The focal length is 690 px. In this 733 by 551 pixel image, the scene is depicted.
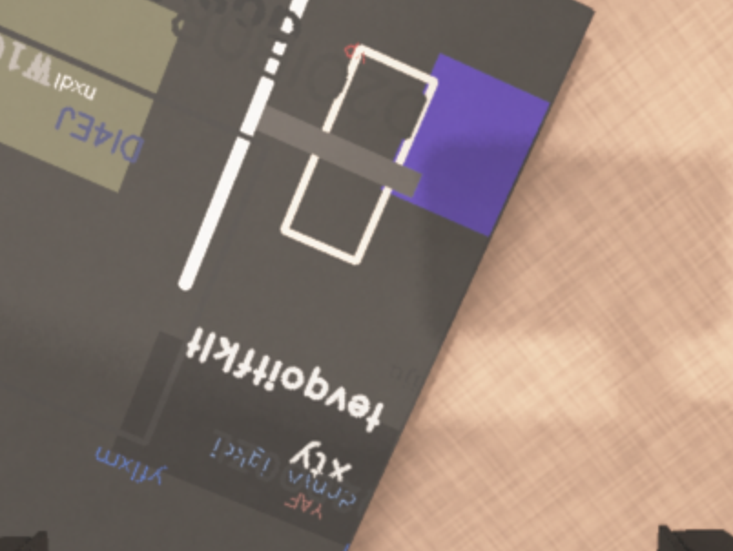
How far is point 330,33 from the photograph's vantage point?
0.150m

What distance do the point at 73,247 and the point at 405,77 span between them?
85 mm

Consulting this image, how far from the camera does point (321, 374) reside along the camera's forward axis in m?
0.164

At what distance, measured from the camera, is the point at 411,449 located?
0.638 feet

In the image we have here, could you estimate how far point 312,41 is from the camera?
15.1 cm

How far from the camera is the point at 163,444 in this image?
6.66 inches

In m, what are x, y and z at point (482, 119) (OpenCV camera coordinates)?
(0.026, -0.035, 0.152)

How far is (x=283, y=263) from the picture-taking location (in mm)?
160

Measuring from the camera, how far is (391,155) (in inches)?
6.08

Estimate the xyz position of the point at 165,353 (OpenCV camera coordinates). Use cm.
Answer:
(-4.7, 1.8, 16.5)

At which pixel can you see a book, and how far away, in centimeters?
(179, 236), 16.0 centimeters

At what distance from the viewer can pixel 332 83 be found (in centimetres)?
15.2
